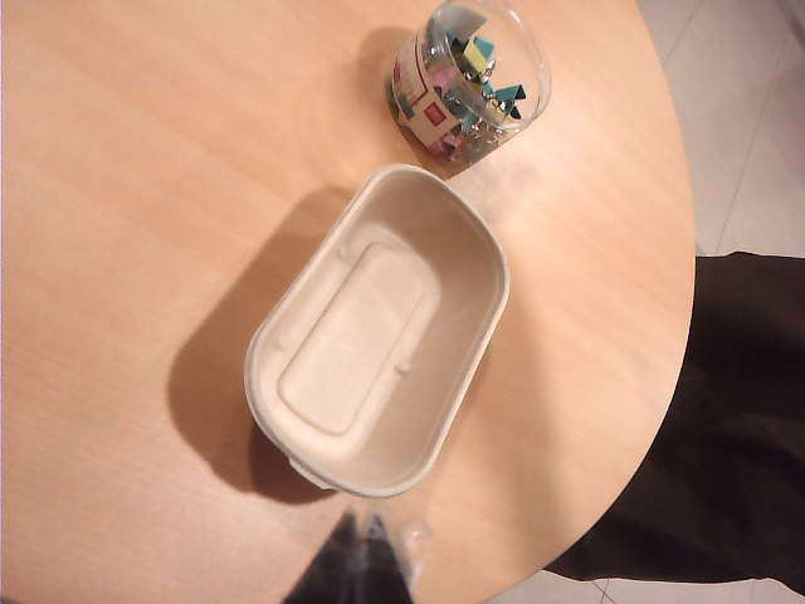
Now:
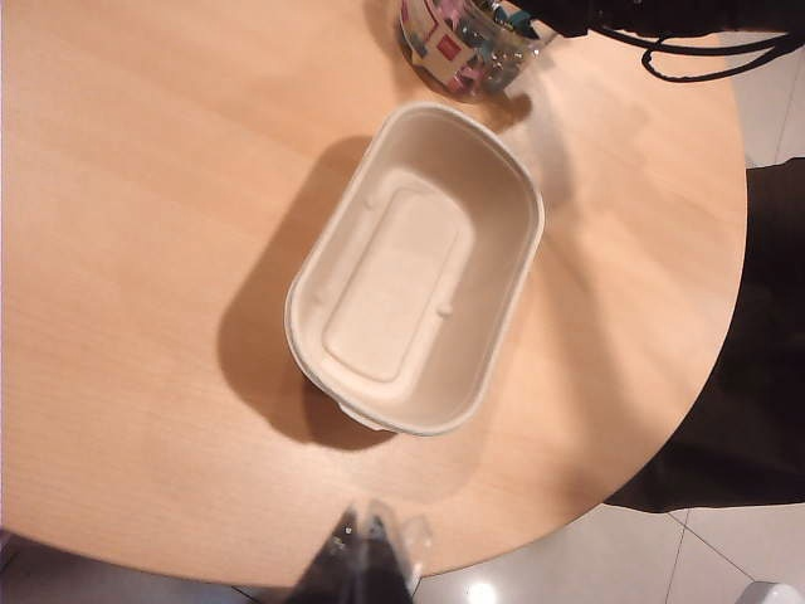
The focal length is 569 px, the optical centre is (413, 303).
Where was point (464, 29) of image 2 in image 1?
[451, 98]
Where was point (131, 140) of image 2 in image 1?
[109, 163]
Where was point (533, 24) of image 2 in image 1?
[517, 104]
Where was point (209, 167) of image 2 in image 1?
[185, 200]
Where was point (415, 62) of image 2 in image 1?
[401, 121]
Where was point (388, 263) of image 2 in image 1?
[352, 315]
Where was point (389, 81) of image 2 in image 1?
[374, 136]
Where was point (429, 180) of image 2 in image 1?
[402, 237]
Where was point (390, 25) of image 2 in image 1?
[381, 83]
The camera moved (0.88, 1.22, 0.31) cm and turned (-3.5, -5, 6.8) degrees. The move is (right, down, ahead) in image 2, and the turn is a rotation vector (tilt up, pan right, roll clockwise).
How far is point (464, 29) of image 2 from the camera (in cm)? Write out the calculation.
Same point in image 1: (451, 98)
Lens distortion: small
With the camera's turn undone = (451, 98) rotated by (3.5, 5, -6.8) degrees = (475, 50)
Disparity in y = 50 - 29 = 21 px
Pixels from centre = 50 - 303 = -253 px
Depth = (focal length * move down - pixels from centre * move ahead) / disparity = (569 * 1.22 - (-253) * 0.31) / 21 = (694.18 - (-78.43)) / 21 = 772.61 / 21 = 36.8 cm
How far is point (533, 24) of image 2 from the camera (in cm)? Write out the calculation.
Same point in image 1: (517, 104)
Lens distortion: small
With the camera's turn undone = (517, 104) rotated by (3.5, 5, -6.8) degrees = (545, 45)
Disparity in y = 45 - 24 = 21 px
Pixels from centre = 45 - 303 = -258 px
Depth = (focal length * move down - pixels from centre * move ahead) / disparity = (569 * 1.22 - (-258) * 0.31) / 21 = (694.18 - (-79.98)) / 21 = 774.16 / 21 = 36.9 cm
